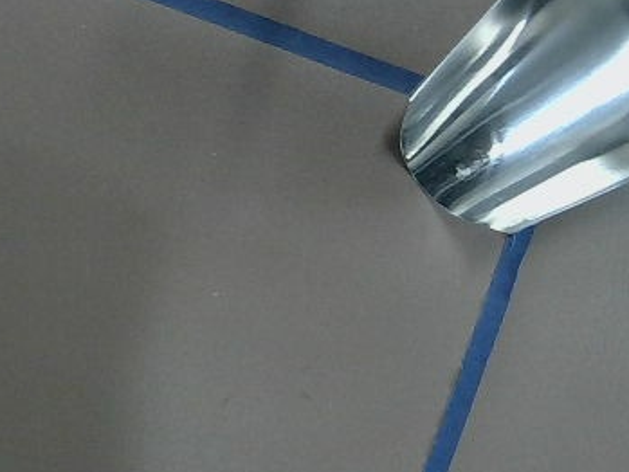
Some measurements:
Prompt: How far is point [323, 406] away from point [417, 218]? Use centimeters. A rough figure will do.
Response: My estimate is 9 cm.

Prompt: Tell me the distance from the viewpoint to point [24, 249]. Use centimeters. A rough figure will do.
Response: It's 34 cm away.

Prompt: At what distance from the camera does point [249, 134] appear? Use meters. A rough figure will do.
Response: Looks like 0.34 m.

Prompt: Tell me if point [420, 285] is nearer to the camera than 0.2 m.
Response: no

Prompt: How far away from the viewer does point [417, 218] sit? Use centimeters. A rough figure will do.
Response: Roughly 36 cm from the viewpoint.

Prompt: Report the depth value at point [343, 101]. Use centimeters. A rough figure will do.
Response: It's roughly 35 cm from the lens.

